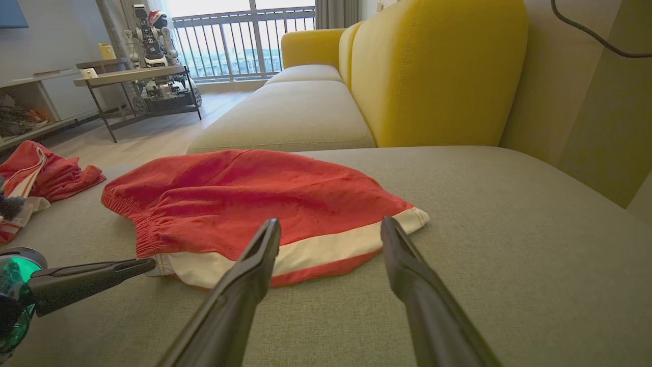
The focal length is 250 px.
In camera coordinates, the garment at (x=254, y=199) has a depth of 29 centimeters.
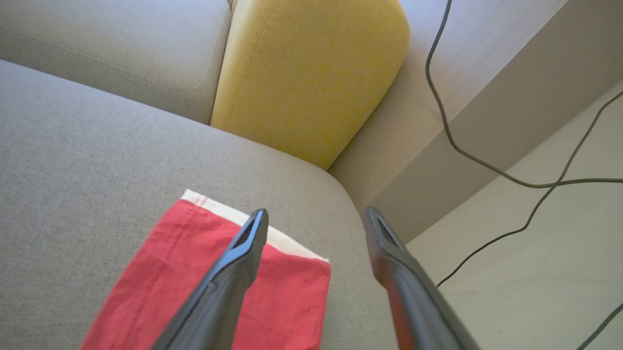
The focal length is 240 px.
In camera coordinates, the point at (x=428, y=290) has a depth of 7 centimeters.
